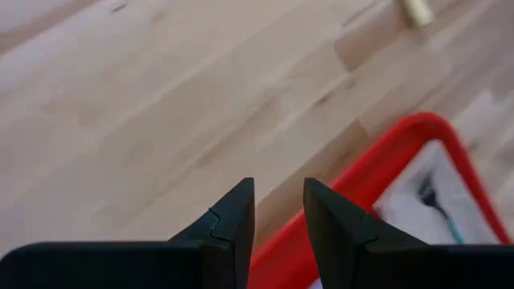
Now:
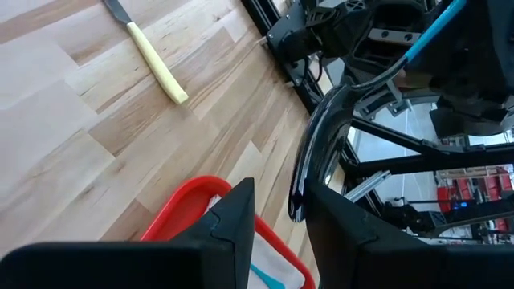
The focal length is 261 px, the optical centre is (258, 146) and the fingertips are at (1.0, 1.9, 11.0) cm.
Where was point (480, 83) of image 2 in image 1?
out of view
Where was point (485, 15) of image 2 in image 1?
out of view
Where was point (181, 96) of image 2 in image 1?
[427, 16]
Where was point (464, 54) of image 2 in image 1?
out of view
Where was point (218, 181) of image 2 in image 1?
[440, 121]
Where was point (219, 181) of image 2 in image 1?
[442, 122]
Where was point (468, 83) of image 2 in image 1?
out of view
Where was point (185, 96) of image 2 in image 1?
[431, 16]
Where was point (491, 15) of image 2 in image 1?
out of view
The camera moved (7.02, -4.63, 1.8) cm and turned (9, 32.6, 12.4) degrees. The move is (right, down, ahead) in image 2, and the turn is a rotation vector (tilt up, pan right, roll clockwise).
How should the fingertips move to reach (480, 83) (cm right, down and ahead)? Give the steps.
Match in image 1: out of view, so can't triangulate
Depth: about 16.4 cm
Right of the camera: about 14.2 cm
Down from the camera: about -4.1 cm
Offset = (right, down, depth) - fingertips = (14.2, -4.1, 16.4) - (1.0, 1.9, 11.0) = (13.2, -6.0, 5.4) cm
Would closing now pinch that exact spot? no
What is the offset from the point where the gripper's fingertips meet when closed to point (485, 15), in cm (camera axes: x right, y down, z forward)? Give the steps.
Match in image 1: out of view, so can't triangulate
Depth: about 13.5 cm
Right of the camera: about 11.9 cm
Down from the camera: about -6.9 cm
Offset = (right, down, depth) - fingertips = (11.9, -6.9, 13.5) - (1.0, 1.9, 11.0) = (10.9, -8.8, 2.5) cm
Would closing now pinch that exact spot? no
